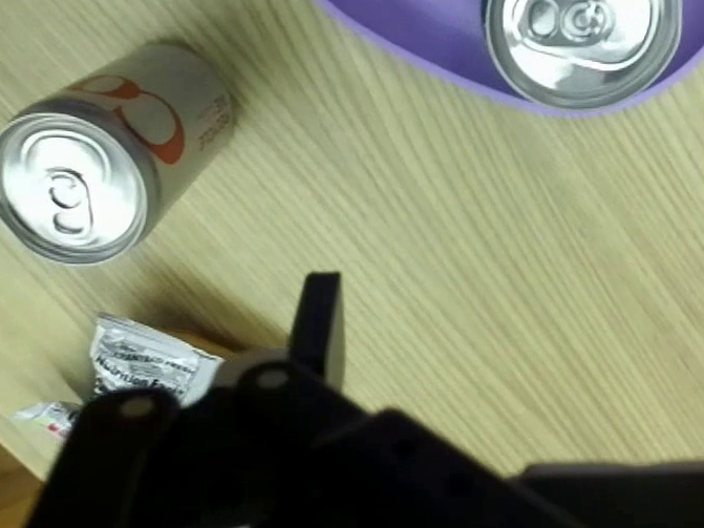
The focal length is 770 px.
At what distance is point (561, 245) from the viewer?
350mm

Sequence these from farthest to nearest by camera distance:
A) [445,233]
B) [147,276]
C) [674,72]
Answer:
[147,276]
[445,233]
[674,72]

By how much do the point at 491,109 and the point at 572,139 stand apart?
1.48 inches

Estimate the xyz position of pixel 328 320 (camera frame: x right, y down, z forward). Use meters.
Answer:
(-0.004, 0.010, 0.137)

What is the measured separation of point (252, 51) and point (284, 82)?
0.061ft

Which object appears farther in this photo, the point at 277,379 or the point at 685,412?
the point at 685,412

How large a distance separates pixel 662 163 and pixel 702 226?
3.6cm

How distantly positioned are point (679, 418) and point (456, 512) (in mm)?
342

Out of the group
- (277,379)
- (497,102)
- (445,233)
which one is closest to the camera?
(277,379)

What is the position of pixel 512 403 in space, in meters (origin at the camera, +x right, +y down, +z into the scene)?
(0.082, 0.071, 0.393)

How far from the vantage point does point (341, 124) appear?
339mm

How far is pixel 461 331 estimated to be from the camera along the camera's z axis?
37.8cm

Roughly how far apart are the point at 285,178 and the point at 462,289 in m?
0.098

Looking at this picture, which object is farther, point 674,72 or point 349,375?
point 349,375

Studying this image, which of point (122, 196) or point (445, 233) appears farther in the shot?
point (445, 233)

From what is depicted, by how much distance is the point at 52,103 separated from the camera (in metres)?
0.248

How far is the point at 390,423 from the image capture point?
0.099 meters

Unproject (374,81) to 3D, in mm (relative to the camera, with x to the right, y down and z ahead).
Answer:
(10, -79, 328)

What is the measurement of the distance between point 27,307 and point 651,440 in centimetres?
32.7

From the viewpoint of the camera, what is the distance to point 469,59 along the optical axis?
0.998ft

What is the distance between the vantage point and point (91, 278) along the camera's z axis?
39.5cm

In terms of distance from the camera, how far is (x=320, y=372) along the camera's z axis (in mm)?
127

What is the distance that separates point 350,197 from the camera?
1.162 ft
